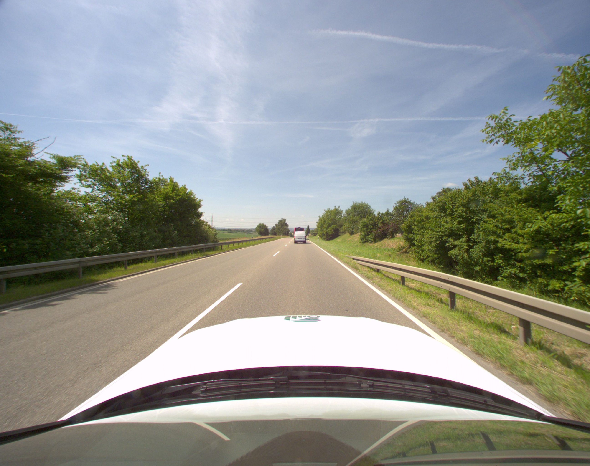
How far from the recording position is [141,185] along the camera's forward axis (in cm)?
1464

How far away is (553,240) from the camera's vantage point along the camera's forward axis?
623 cm

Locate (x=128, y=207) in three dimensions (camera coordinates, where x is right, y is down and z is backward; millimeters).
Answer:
(-11287, -1577, -14597)

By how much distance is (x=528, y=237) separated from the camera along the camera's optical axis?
6.55 m

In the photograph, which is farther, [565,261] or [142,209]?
[142,209]

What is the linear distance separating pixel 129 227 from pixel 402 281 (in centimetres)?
1440

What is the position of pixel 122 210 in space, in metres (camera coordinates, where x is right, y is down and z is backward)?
(-10.91, -1.28, -13.61)

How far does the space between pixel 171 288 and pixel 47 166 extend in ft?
25.4

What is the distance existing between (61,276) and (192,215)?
12646mm

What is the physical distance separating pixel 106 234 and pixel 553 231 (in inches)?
721

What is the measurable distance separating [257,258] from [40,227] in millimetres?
9350

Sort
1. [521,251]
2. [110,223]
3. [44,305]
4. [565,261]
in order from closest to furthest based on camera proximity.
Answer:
[44,305]
[565,261]
[521,251]
[110,223]

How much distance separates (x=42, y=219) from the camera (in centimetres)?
880

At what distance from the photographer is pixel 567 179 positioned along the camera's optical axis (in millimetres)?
5707

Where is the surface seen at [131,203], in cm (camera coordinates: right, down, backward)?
(-1039, -171, -1366)

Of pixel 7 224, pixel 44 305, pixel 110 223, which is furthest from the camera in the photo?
pixel 110 223

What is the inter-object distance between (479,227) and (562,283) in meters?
2.36

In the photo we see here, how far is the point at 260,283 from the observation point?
6.68 meters

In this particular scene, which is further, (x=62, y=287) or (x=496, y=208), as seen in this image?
(x=496, y=208)

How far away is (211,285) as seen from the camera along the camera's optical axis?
6527mm

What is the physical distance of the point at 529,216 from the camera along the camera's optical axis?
6.05m

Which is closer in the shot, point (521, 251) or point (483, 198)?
point (521, 251)

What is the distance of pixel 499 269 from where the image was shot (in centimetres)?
721
